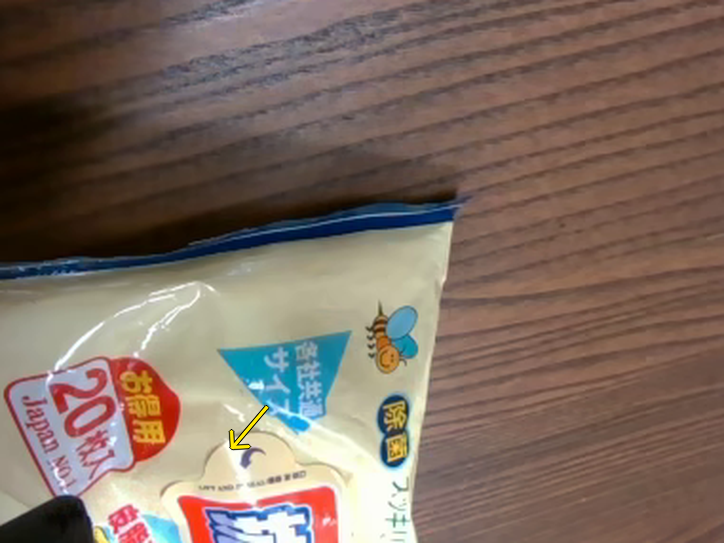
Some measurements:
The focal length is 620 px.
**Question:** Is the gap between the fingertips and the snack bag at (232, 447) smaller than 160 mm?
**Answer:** yes

